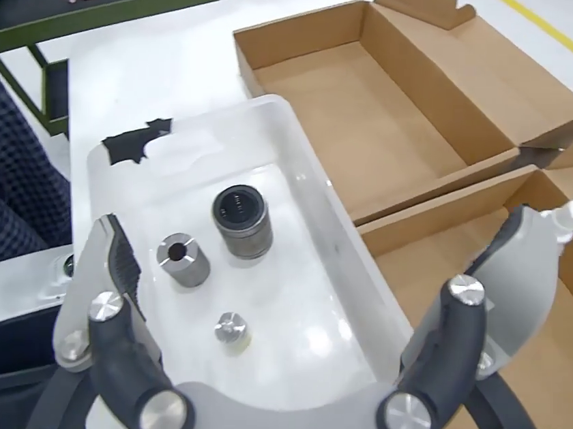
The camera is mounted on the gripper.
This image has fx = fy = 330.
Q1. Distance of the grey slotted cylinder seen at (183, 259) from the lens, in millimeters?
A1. 295 millimeters

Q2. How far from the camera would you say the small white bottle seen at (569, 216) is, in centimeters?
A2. 20.6 centimeters

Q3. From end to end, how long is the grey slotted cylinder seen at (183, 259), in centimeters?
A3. 5.8 centimeters

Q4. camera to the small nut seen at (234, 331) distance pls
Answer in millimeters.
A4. 270 millimeters

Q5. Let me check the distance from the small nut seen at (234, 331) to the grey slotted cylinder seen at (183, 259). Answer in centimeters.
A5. 7.9 centimeters

